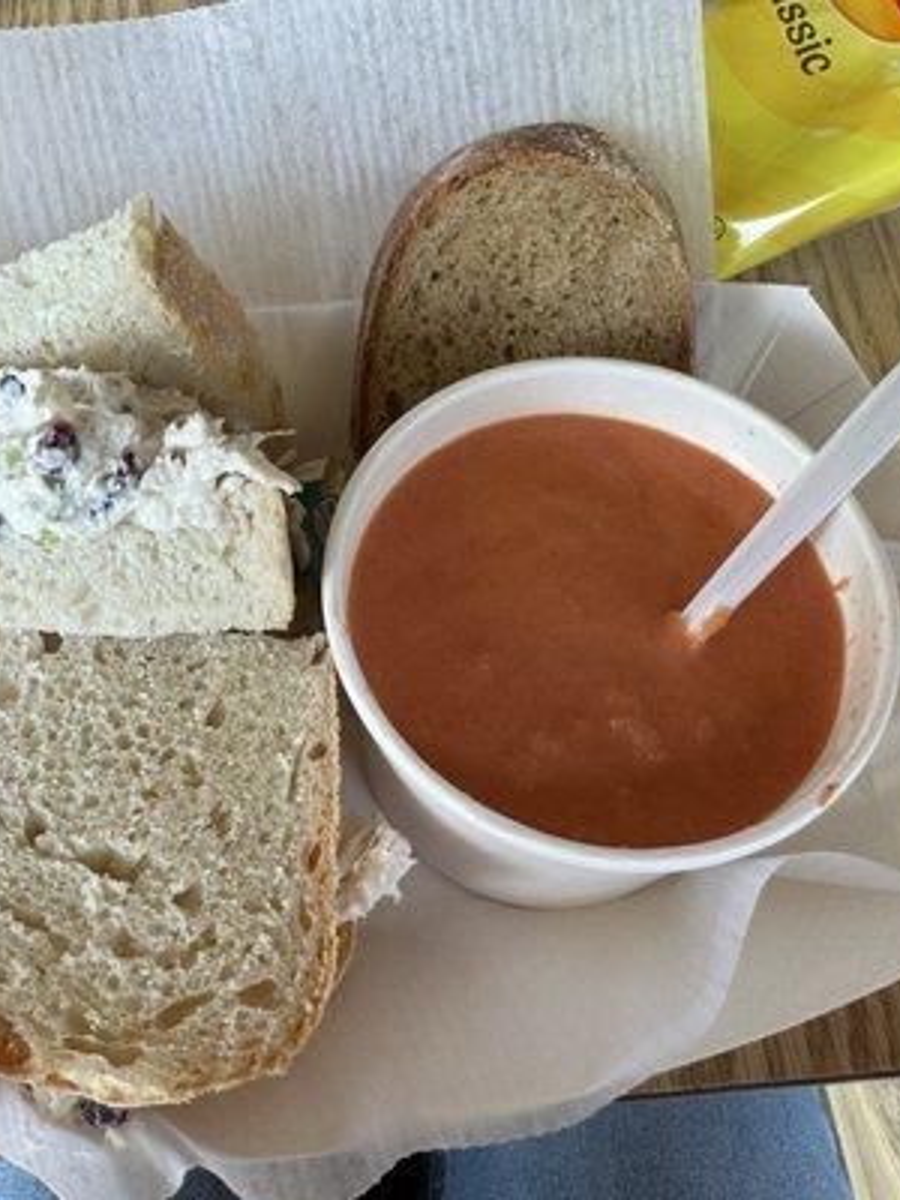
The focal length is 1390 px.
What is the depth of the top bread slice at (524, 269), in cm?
32.3
